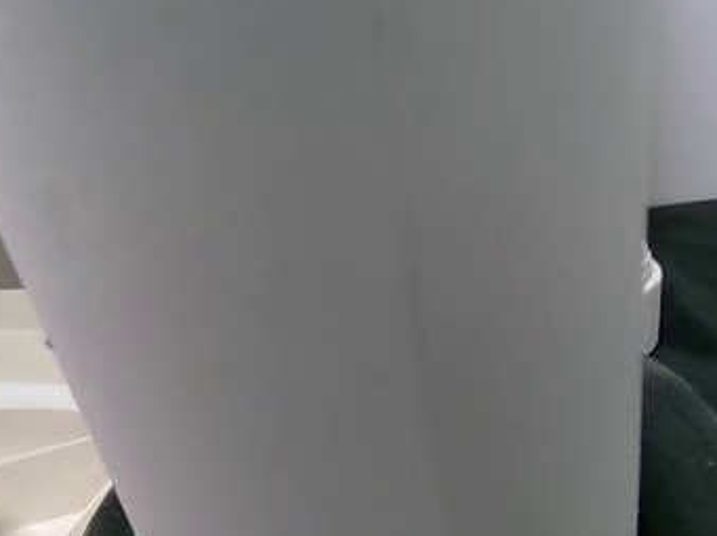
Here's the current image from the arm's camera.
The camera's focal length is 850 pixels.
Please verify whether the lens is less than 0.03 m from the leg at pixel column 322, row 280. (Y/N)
N

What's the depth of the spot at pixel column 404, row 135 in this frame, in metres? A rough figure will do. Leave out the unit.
0.05

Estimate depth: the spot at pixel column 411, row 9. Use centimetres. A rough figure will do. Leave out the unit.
5

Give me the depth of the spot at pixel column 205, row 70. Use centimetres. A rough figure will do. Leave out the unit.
5

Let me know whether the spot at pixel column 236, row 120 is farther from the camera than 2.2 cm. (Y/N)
Y

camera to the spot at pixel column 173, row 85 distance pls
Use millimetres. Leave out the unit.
47

